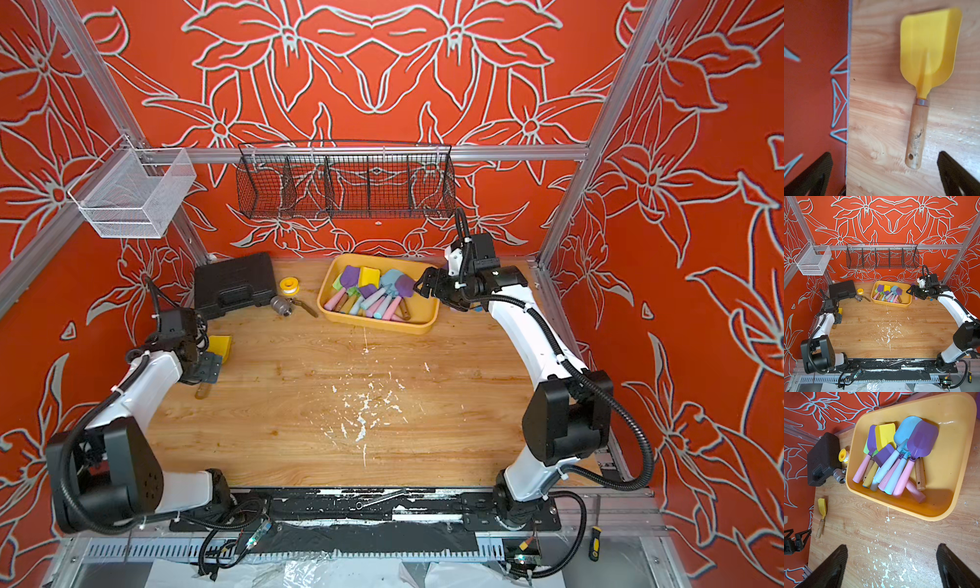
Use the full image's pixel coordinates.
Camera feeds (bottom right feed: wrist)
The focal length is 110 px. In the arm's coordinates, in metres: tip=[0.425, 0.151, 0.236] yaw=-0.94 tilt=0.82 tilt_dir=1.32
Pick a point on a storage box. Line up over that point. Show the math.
Storage box: at (947, 460)
Going straight down, the gripper lands at: (942, 520)
Offset right in the image ≈ 0.020 m
Offset up in the image ≈ 0.141 m
Image right, in the arm's axes = (cos(yaw), sin(yaw)) = (cos(-0.94), sin(-0.94)) = (0.590, -0.808)
Image up, in the arm's axes = (-sin(yaw), cos(yaw)) = (0.808, 0.590)
Move = offset right × image right + offset up × image up = 0.020 × (0.590, -0.808) + 0.141 × (0.808, 0.590) = (0.126, 0.067) m
New position = tip + move = (0.425, 0.151) + (0.126, 0.067) = (0.551, 0.218) m
Distance to move = √(0.126² + 0.067²) = 0.143 m
Already lined up (within 0.02 m)? 0.143 ≥ 0.02, so no
